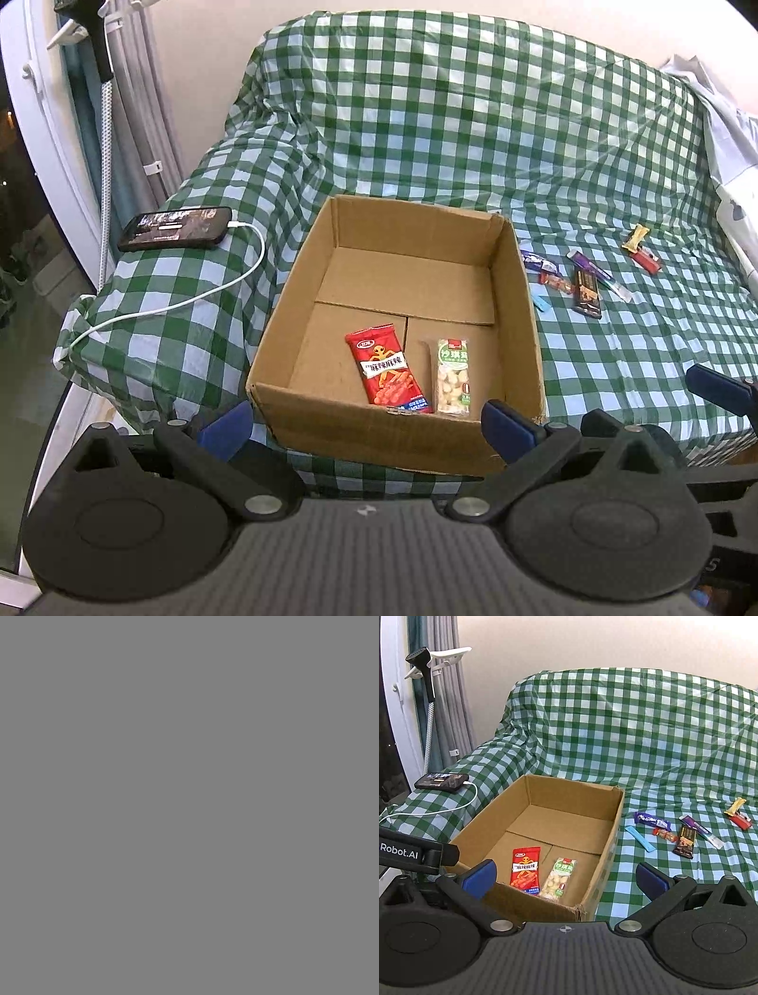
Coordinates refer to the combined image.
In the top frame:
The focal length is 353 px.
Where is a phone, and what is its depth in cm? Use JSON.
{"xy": [175, 228], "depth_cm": 40.2}
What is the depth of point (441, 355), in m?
0.418
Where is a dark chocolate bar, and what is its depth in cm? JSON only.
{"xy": [586, 292], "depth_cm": 54.9}
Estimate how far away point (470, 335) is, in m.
0.476
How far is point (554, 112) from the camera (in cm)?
63.4
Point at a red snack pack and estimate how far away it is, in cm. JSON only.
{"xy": [390, 370], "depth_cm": 42.5}
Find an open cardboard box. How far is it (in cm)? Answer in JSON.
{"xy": [516, 303], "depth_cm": 41.7}
